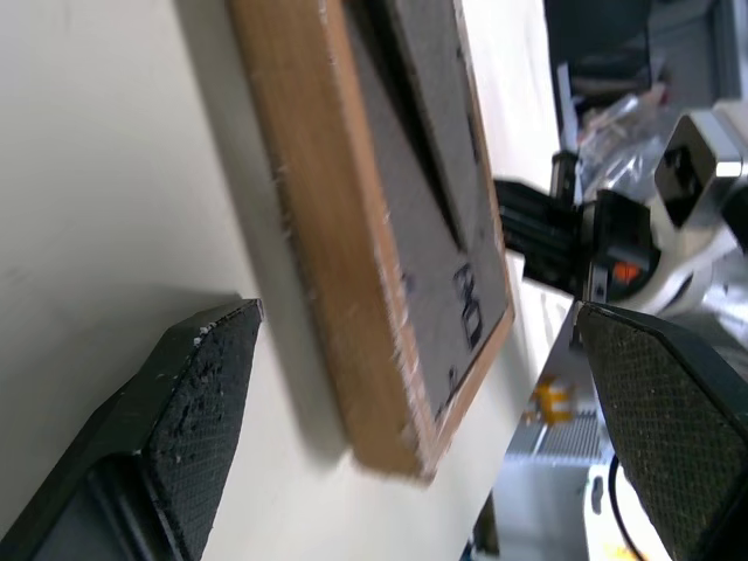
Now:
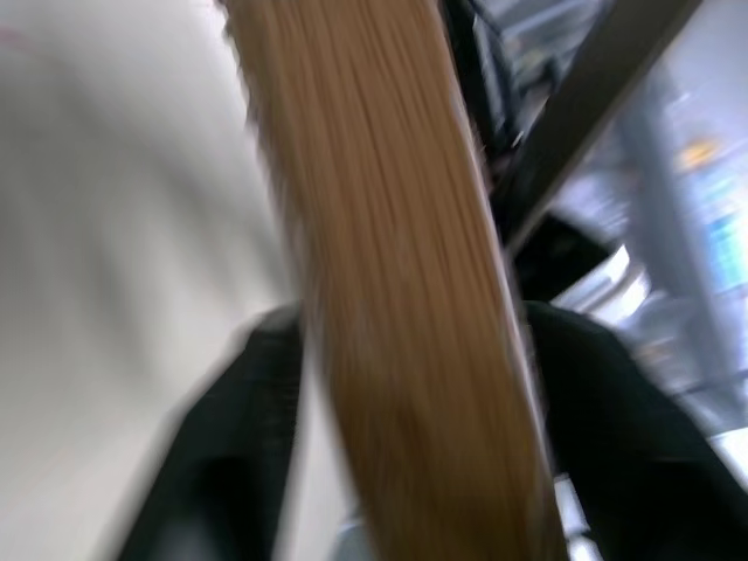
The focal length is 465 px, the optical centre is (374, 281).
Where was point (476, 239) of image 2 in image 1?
moved
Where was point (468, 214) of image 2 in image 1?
moved
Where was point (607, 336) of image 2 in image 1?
on the gripper
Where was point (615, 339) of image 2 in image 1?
on the gripper
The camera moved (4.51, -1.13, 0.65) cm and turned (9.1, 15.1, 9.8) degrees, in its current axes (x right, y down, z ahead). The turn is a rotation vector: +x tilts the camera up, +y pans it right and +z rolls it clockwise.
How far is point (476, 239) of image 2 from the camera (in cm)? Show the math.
Same point in image 1: it moved, so can't triangulate
Estimated depth: about 6.5 cm
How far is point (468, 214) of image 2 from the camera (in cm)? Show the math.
Same point in image 1: it moved, so can't triangulate
Estimated depth: about 6.5 cm
